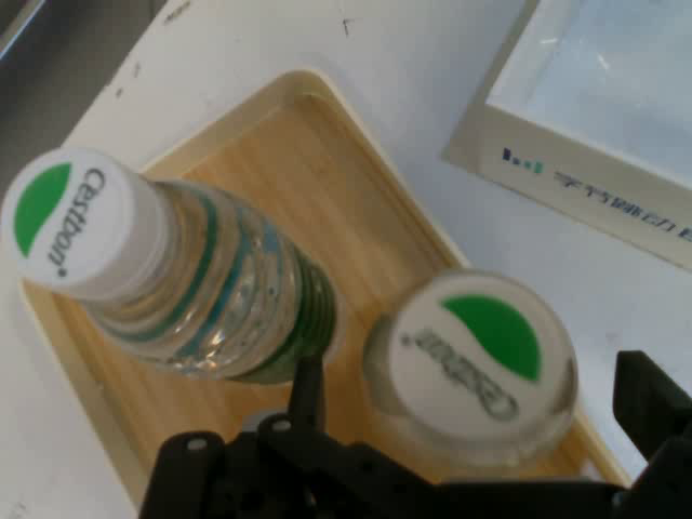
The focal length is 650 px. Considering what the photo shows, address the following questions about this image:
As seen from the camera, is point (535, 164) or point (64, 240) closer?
point (64, 240)

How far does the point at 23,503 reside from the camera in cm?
33.0

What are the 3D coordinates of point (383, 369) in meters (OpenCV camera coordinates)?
(0.007, 0.021, 0.122)

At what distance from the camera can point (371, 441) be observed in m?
0.302

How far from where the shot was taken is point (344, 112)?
32.0 centimetres

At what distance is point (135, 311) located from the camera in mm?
158

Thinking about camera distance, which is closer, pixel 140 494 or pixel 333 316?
pixel 333 316

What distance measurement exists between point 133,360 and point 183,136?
121 millimetres

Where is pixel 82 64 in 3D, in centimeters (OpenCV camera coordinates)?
(-22.6, -16.7, 56.6)

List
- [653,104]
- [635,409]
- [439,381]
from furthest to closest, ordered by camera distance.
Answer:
1. [653,104]
2. [635,409]
3. [439,381]

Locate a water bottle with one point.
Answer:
[473, 363]

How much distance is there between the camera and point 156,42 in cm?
36.8

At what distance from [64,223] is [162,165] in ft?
0.694

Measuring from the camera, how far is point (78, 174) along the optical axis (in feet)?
0.456

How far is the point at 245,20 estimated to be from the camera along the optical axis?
0.361 m

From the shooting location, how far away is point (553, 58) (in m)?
0.322

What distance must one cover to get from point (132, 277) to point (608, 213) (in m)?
0.211

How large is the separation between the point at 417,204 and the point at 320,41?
11.4 centimetres
